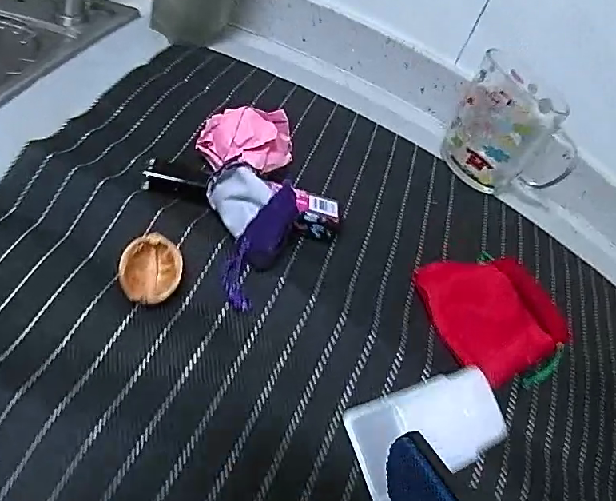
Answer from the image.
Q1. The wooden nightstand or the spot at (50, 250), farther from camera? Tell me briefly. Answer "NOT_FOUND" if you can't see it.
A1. NOT_FOUND

Q2. Estimate how far from the lens the spot at (374, 238) is. Tell me briefly.
A2. 342 mm, roughly.

Q3. Is there a crumpled pink paper in this image? Reply YES or NO.
A3. YES

Q4. What's the distance from my viewpoint to the black striped mat at (149, 405)? Tell me briefly. Answer "NOT_FOUND" if you can't see it.
A4. 214 mm or so.

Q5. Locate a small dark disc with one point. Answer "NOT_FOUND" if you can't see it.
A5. NOT_FOUND

Q6. Point to a red pouch, then give the depth in mm. Answer "NOT_FOUND" if you can't see it.
A6. (486, 317), 316 mm

